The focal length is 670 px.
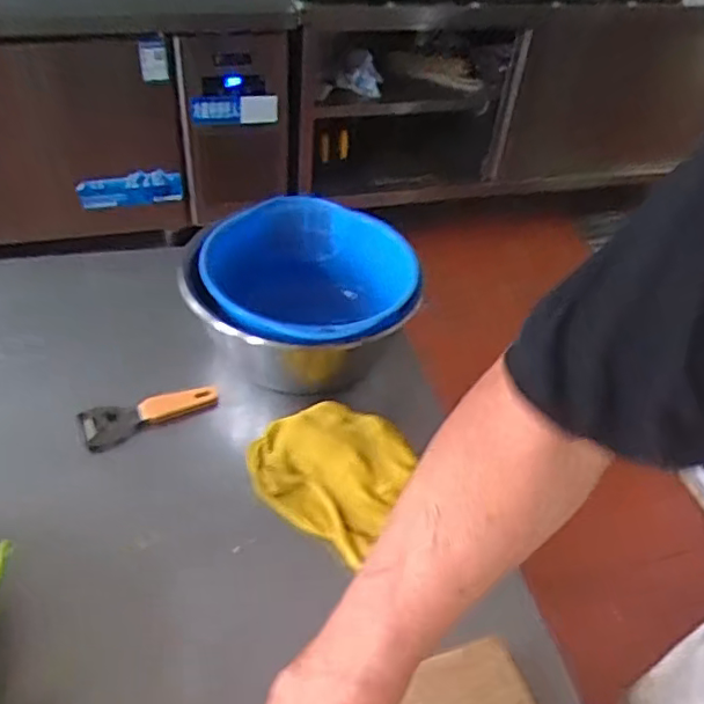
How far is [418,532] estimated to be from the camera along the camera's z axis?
14.28 inches

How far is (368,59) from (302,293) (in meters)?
1.864

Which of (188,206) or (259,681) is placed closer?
(259,681)

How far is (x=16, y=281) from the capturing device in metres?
0.871

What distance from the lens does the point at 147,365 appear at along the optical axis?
0.832m

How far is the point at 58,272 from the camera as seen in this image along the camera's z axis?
0.890 m

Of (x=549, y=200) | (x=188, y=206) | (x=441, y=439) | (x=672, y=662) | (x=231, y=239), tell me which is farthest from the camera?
(x=549, y=200)

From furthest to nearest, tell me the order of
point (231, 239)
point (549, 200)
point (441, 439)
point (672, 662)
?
point (549, 200) > point (231, 239) > point (672, 662) > point (441, 439)

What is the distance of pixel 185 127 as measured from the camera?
2202 millimetres

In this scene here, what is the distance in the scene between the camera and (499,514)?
0.354 metres

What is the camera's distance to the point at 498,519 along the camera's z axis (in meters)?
0.354

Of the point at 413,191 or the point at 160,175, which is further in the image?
the point at 413,191

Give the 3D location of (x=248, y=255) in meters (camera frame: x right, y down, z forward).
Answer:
(-0.128, -0.119, 0.824)

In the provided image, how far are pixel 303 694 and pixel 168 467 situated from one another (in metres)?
0.443

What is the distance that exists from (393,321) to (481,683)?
1.137 feet

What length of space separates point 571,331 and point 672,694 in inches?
15.15

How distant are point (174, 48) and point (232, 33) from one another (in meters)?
0.234

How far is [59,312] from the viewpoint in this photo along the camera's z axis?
852mm

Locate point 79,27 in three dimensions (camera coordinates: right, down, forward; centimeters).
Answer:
(-89.5, -106.6, 219.4)

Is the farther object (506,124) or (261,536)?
(506,124)

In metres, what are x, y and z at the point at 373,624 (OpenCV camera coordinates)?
(0.011, 0.145, 0.355)

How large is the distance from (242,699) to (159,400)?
12.43 inches

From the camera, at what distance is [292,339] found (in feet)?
2.203
